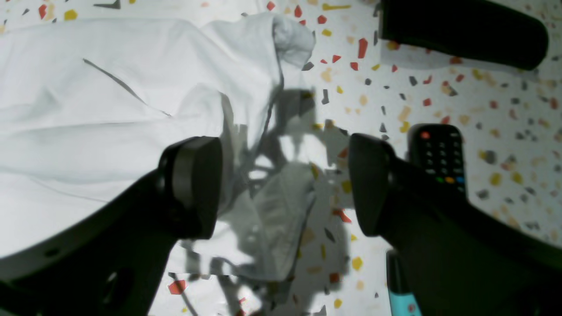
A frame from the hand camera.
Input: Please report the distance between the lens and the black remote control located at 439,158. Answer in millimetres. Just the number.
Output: 220
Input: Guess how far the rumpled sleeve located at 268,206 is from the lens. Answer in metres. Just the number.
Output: 0.220
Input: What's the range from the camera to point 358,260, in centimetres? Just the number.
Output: 22.2
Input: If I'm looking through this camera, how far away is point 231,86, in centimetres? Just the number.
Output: 23.0
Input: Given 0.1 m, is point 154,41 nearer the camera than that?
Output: no
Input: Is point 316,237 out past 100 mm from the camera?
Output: yes
